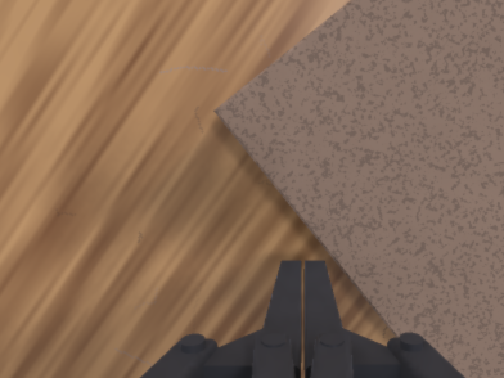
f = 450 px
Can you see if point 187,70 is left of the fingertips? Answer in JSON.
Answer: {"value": true}
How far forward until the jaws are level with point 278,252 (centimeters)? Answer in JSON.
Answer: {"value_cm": 2.3}
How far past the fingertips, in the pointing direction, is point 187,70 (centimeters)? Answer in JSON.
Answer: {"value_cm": 2.5}
